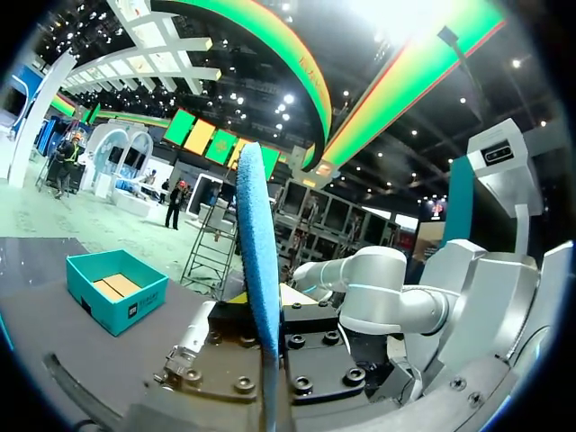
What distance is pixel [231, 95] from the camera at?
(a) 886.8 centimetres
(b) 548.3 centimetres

b

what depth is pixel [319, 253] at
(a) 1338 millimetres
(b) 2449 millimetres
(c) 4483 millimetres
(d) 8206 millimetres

b

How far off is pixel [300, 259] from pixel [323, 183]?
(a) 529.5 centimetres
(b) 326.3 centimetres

a

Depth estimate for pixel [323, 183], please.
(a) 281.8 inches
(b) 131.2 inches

a

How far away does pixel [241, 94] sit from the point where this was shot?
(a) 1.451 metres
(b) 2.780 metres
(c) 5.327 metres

c

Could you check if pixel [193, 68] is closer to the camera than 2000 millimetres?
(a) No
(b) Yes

a

